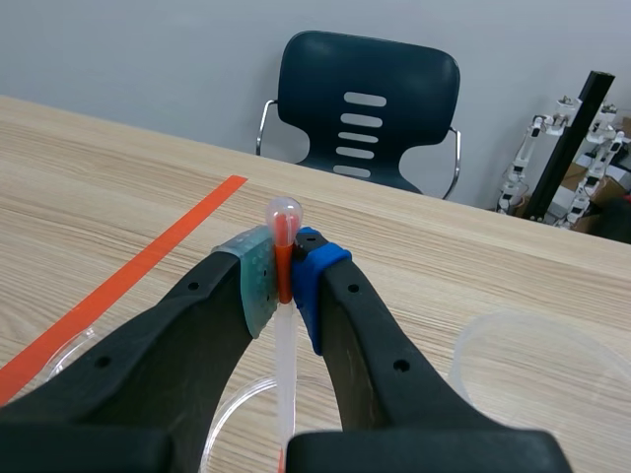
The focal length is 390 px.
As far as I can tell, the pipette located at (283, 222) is 106 mm from the camera.
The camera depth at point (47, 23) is 844 mm.
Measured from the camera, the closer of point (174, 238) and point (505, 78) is point (174, 238).
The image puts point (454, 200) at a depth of 1724 mm.
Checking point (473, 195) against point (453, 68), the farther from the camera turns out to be point (473, 195).
